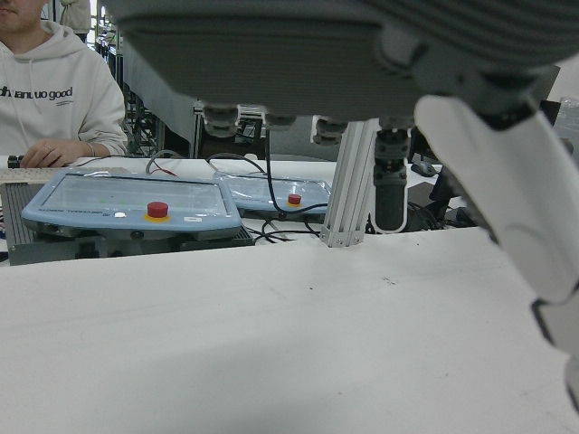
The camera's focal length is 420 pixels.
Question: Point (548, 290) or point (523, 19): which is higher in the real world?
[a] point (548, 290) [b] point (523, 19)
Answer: b

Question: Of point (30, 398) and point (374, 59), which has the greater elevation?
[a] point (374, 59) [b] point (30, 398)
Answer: a

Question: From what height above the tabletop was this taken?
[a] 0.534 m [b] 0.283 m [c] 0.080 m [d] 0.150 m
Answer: b

